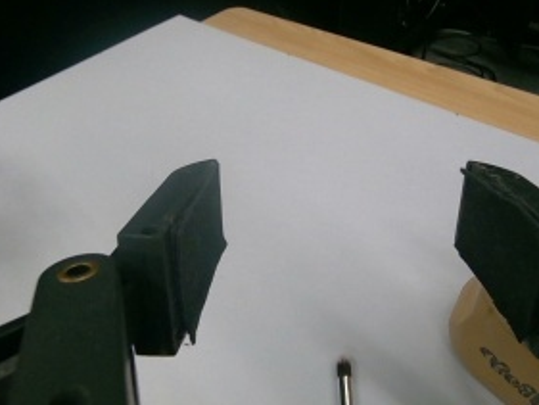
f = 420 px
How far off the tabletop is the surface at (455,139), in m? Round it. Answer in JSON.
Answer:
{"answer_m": 0.00}
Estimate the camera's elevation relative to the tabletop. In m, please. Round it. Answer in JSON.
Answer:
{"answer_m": 0.23}
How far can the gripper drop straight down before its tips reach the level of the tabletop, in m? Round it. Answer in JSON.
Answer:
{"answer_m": 0.15}
